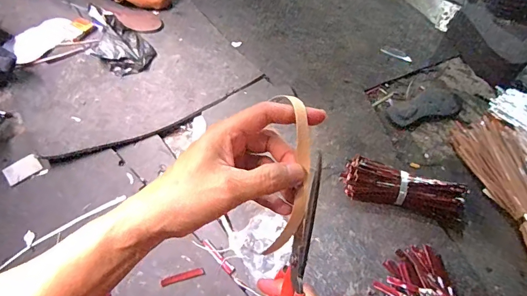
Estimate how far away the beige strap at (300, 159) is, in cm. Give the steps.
Edge pixels: (286, 95), (279, 249)
Physical size ≈ 12.3 cm
Size in pixels = √((286 − 279)² + (249 − 95)²) = 154 px
Focal length ≈ 380 px
Distance from the camera = focal length × physical size ÷ size in pixels = 380 × 12.3 ÷ 154 = 30.4 cm
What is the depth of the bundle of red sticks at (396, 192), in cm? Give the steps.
Edge pixels: (340, 176), (464, 211)
Physical size ≈ 28.4 cm
Size in pixels = √((464 − 340)² + (211 − 176)²) = 129 px
Distance from the camera = focal length × physical size ÷ size in pixels = 380 × 28.4 ÷ 129 = 83.7 cm
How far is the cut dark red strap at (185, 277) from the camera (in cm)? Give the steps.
Edge pixels: (160, 283), (204, 270)
Physical size ≈ 8.8 cm
Size in pixels = √((204 − 160)² + (283 − 270)²) = 46 px
Distance from the camera = focal length × physical size ÷ size in pixels = 380 × 8.8 ÷ 46 = 72.7 cm
